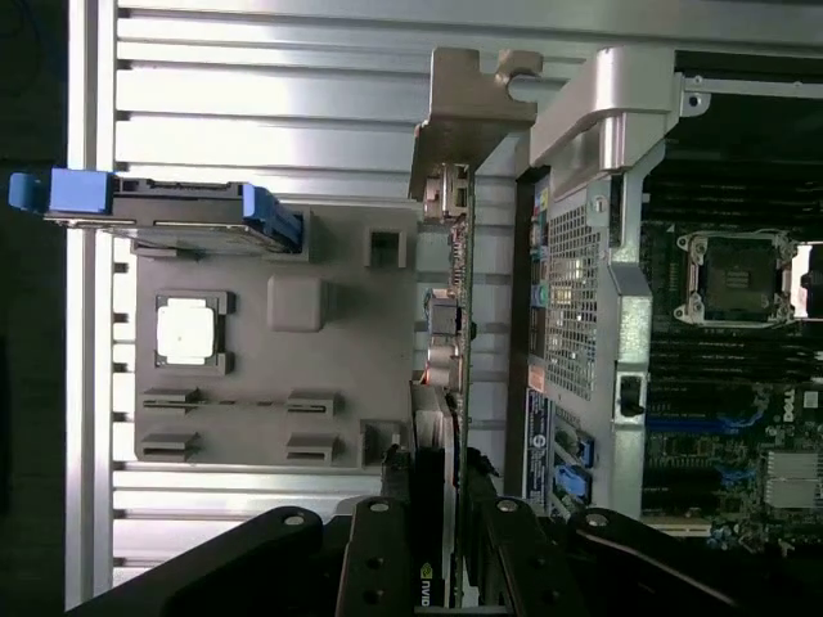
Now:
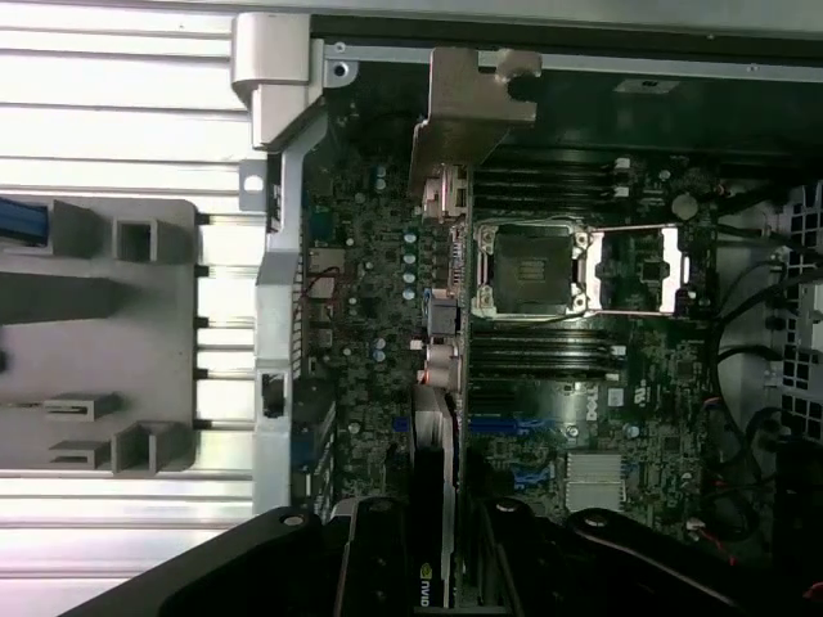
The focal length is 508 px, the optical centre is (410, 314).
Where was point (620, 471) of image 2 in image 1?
[816, 469]
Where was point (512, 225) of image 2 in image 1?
[721, 237]
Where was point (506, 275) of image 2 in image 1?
[714, 284]
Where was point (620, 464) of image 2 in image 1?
[816, 463]
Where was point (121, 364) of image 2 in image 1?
[345, 365]
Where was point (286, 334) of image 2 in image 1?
[644, 340]
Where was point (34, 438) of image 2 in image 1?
[262, 436]
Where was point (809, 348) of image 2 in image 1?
out of view
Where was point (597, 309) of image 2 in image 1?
[801, 316]
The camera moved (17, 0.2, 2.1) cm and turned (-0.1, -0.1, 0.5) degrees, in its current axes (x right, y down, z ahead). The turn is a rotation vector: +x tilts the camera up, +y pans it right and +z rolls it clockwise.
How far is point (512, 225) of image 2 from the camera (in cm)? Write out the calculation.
Same point in image 1: (721, 237)
Lens distortion: small
Corrected for the turn = (721, 237) rotated by (0.1, 0.1, -0.5) degrees = (722, 233)
Parallax in x = 722 - 512 = 210 px
Pixels from centre = 722 - 410 = 312 px
Depth = (focal length * move right - pixels from centre * move ahead) / parallax = (508 * 17 - 312 * 2.1) / 210 = (8636 - 655.2) / 210 = 7980.8 / 210 = 38.0 cm
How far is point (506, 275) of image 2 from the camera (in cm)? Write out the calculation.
Same point in image 1: (714, 284)
Lens distortion: small
Corrected for the turn = (714, 284) rotated by (0.1, 0.1, -0.5) degrees = (715, 280)
Parallax in x = 715 - 506 = 209 px
Pixels from centre = 715 - 410 = 305 px
Depth = (focal length * move right - pixels from centre * move ahead) / parallax = (508 * 17 - 305 * 2.1) / 209 = (8636 - 640.5) / 209 = 7995.5 / 209 = 38.3 cm
